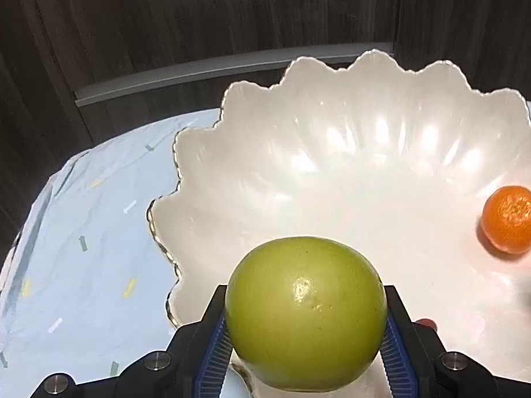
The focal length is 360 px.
- Moving a pointer leftward across the image, is the mandarin at x=513, y=213 reached after the green fruit at x=304, y=302?
= no
- To push the mandarin at x=513, y=213 out of the shot without it ever being centred, should the camera turn left or right?
= left
- Which half of the photo should I crop off to keep the part of the white scalloped bowl at x=378, y=158, left or right?
= left
- Which way, left or right, is the wrong direction to pan the camera to centre the white scalloped bowl at x=378, y=158?
= left
- If this photo were converted to a disparity image with closer points shown lighter, which would be lighter, the mandarin at x=513, y=213 or the green fruit at x=304, y=302?
= the green fruit
- Pulled directly away from the camera, would the green fruit at x=304, y=302 lead the way ahead of the mandarin at x=513, y=213?
= no
